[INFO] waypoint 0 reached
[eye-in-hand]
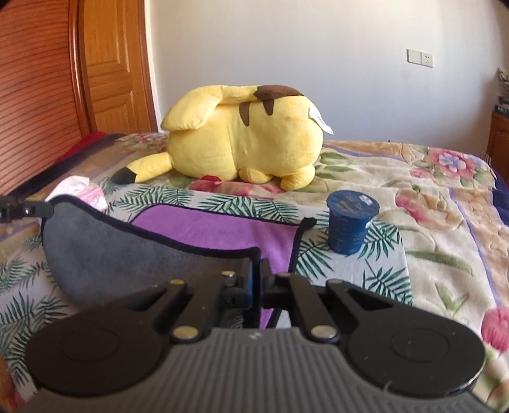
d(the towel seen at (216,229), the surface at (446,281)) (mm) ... 353
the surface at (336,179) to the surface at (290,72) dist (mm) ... 1071
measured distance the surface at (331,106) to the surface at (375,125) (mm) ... 292
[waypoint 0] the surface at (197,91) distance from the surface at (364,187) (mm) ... 434
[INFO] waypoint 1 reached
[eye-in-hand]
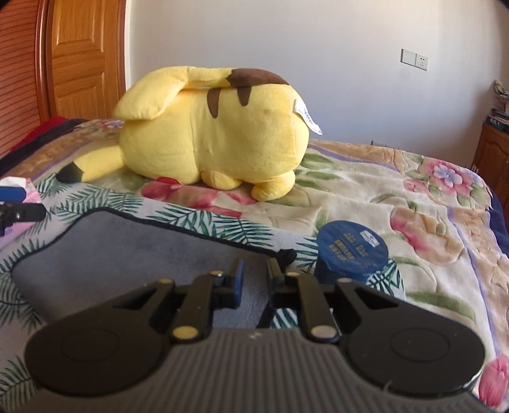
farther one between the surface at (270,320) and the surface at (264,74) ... surface at (264,74)
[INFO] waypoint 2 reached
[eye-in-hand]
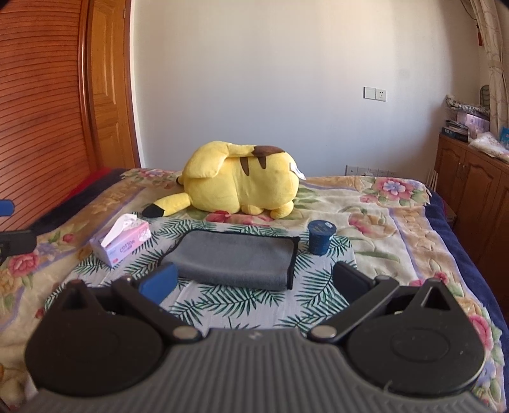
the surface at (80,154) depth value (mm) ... 795
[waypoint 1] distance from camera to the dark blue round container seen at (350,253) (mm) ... 184
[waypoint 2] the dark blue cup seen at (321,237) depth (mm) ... 512
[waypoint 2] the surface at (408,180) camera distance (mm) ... 876
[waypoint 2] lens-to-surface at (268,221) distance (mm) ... 733
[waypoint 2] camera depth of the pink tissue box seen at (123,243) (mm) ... 503
